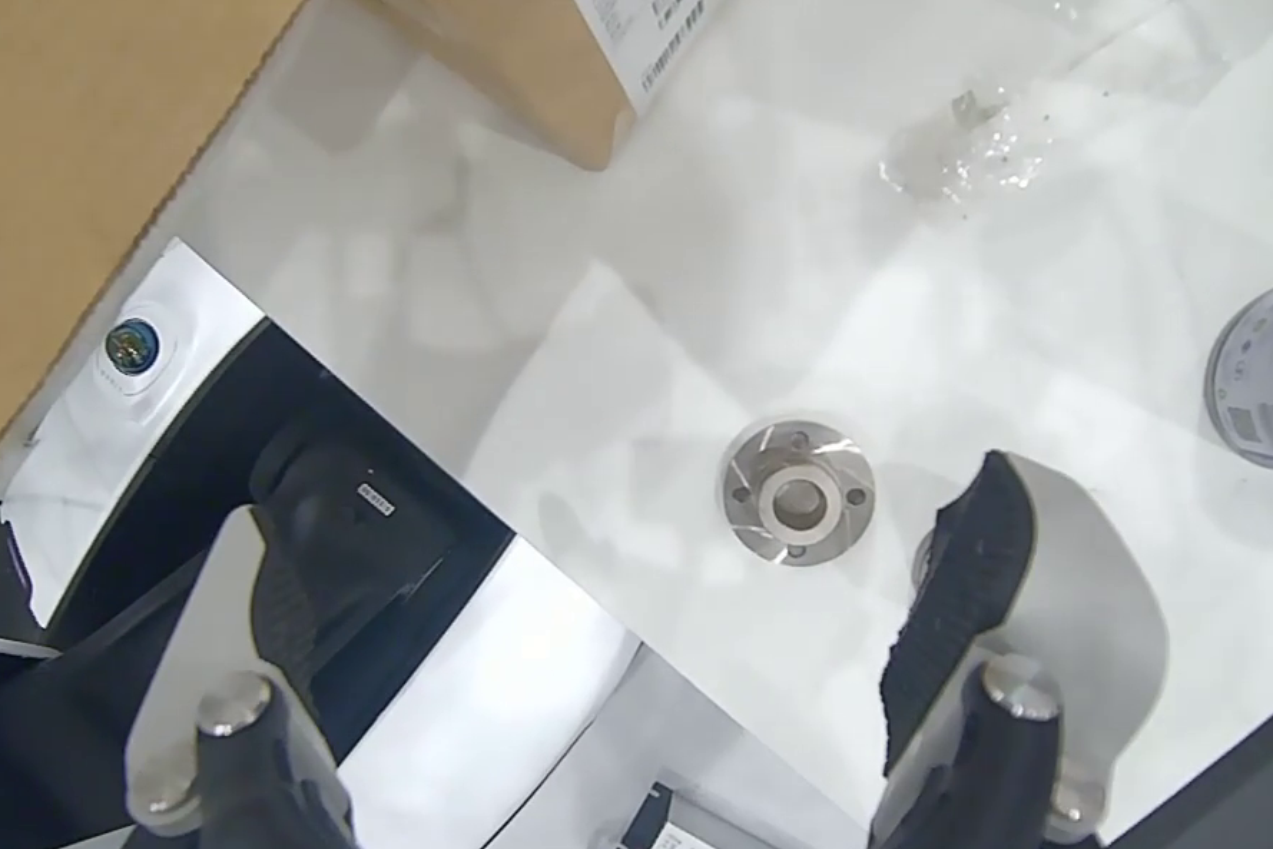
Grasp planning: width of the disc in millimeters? 60
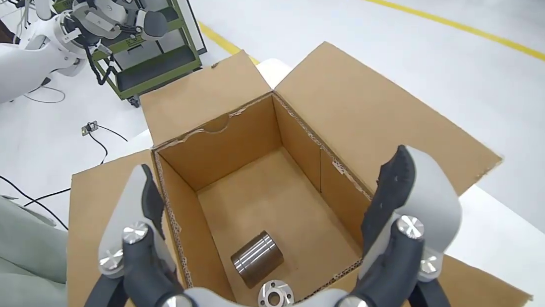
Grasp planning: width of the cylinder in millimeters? 71
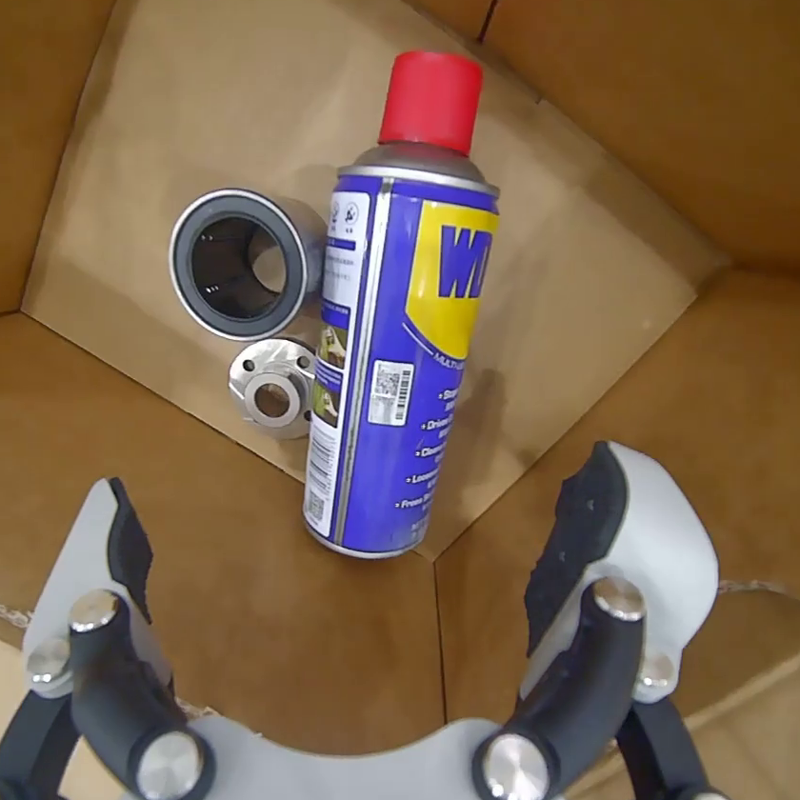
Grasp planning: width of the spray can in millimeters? 61
